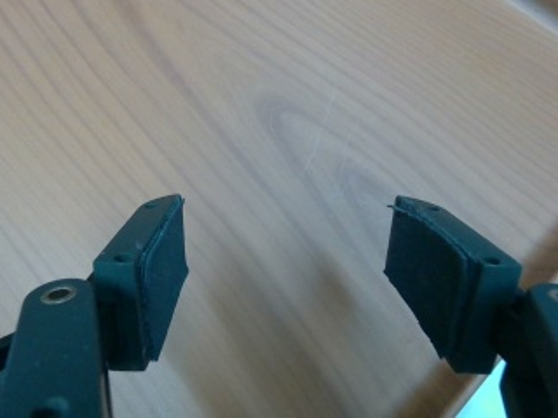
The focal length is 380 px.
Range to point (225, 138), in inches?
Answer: Maybe 5.6 inches.
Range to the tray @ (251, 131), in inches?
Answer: Maybe 5.7 inches.
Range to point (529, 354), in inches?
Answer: Maybe 2.6 inches.
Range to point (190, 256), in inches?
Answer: Maybe 5.1 inches.
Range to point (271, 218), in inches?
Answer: Maybe 5.3 inches.
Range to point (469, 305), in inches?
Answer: Maybe 2.9 inches.
